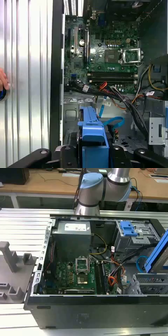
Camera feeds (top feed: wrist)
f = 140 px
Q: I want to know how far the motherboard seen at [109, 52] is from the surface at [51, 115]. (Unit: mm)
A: I'd say 282 mm.
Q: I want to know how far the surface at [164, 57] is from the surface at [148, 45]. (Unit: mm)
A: I'd say 72 mm.
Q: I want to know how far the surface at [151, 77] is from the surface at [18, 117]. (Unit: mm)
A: I'd say 466 mm.
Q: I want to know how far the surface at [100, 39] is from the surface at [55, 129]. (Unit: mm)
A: I'd say 318 mm.
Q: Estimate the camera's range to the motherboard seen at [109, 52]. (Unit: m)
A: Depth: 0.456 m.
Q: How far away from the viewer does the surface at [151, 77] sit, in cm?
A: I'd say 47.0 cm.
